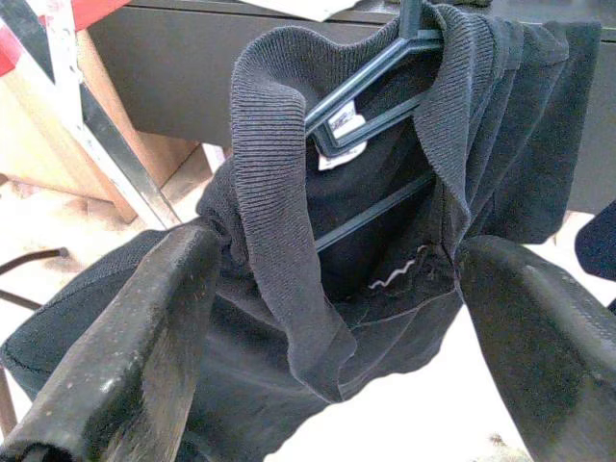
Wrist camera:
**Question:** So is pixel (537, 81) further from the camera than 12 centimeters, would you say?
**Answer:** Yes

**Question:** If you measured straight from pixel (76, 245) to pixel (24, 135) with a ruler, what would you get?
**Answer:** The distance is about 28.8 centimeters.

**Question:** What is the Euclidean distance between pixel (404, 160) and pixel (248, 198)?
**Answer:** About 8.8 centimeters apart.

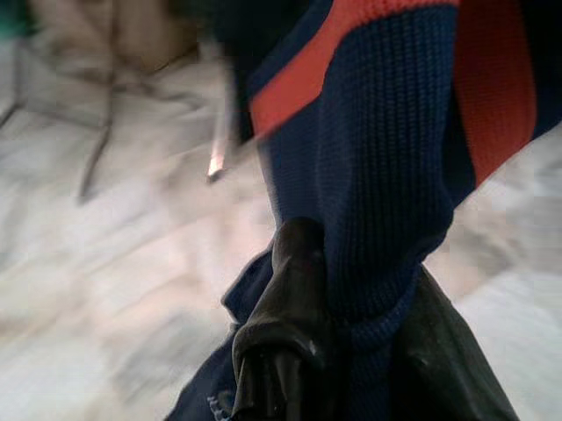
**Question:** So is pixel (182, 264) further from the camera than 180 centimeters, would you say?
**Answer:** No

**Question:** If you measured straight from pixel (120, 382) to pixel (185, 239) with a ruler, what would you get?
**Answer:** The distance is about 34.0 centimeters.

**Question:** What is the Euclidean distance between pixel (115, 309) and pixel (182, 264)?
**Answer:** About 17.4 centimeters apart.

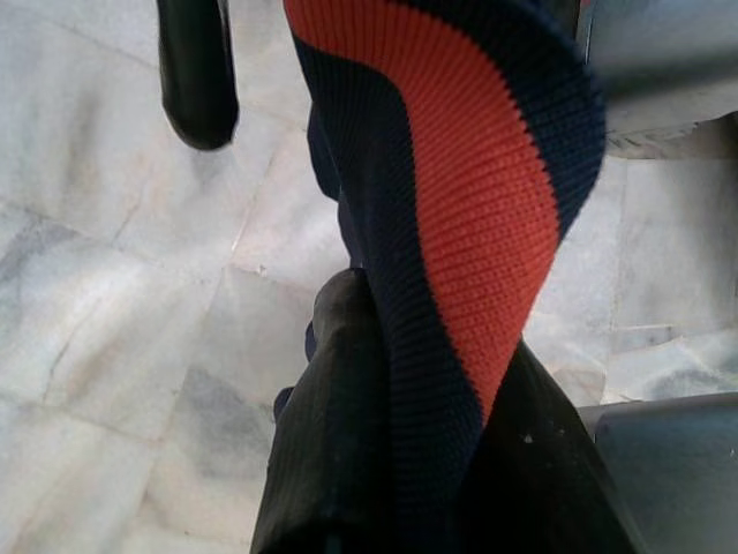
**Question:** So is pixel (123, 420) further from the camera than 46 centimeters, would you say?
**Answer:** Yes

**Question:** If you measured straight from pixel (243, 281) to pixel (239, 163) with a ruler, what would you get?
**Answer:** The distance is about 19.9 centimeters.

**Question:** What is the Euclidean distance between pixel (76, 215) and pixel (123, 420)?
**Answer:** About 33.0 centimeters apart.

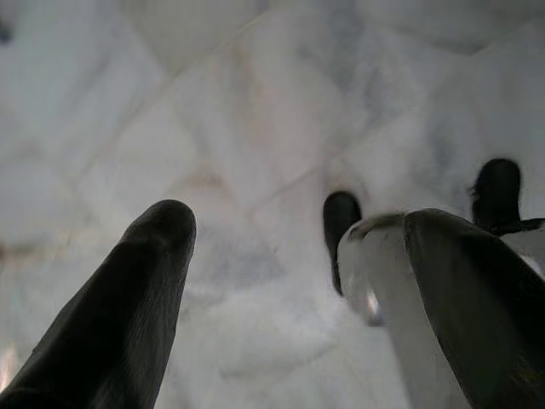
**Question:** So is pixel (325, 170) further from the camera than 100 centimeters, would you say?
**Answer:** No

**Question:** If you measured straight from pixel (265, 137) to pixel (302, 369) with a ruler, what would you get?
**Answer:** The distance is about 43.0 centimeters.

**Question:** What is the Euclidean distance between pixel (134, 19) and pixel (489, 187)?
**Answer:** About 64.8 centimeters apart.

